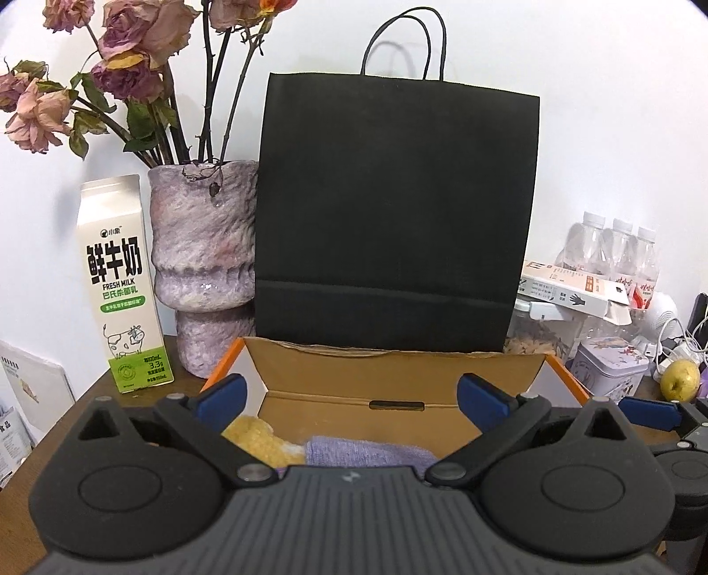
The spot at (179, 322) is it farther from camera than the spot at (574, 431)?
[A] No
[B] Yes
[B]

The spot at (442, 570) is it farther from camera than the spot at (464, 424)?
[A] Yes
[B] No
[B]

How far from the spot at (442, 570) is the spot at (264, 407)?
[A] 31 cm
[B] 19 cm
[A]

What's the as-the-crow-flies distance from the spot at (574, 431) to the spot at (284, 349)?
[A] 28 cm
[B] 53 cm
[A]

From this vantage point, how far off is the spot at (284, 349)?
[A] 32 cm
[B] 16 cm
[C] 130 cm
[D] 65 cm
[A]

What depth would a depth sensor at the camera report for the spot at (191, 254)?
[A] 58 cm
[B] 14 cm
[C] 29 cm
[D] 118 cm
[C]

